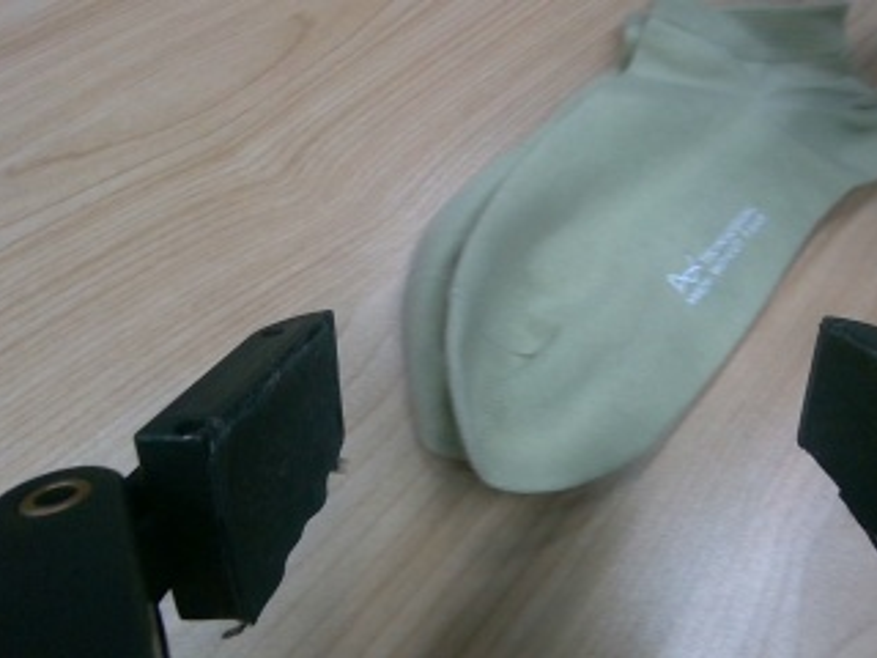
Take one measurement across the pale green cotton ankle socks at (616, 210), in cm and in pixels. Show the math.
Actual size ≈ 8.0 cm
Edge pixels: (532, 134), (748, 328)
Size in pixels = √((748 − 532)² + (328 − 134)²) = 290 px
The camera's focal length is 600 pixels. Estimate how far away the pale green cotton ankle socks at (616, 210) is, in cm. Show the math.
Distance = focal length × actual size ÷ size in pixels = 600 × 8.0 ÷ 290 = 16.6 cm
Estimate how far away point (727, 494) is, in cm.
14.3
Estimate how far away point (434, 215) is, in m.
0.168
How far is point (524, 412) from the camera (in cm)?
14.0
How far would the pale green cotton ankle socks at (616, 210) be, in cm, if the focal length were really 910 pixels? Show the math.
Distance = focal length × actual size ÷ size in pixels = 910 × 8.0 ÷ 290 = 25.1 cm
